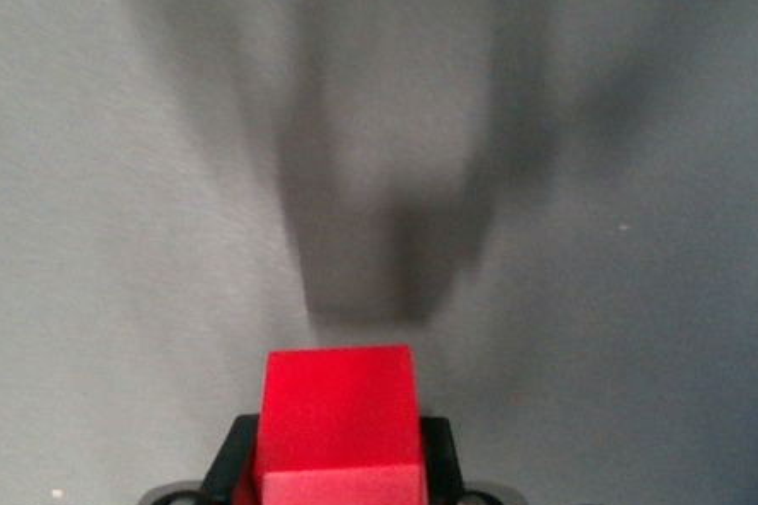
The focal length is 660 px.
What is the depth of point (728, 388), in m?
0.21
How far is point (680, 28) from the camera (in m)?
0.15
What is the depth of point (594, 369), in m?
0.20
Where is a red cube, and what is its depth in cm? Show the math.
Pixel: (338, 468)
Endpoints: (256, 457), (421, 448)
Apparent size = √((421 − 256)² + (457 − 448)²) = 165 px
True size ≈ 3.3 cm
Depth = focal length × true size ÷ apparent size = 660 × 3.3 ÷ 165 = 13.2 cm
